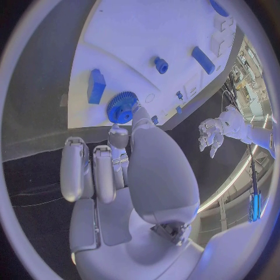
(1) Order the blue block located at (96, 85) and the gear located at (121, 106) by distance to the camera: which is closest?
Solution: the blue block
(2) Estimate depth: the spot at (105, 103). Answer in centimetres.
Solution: about 11.4 cm
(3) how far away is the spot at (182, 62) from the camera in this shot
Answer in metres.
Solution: about 0.090 m
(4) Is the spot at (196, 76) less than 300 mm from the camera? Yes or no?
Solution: yes
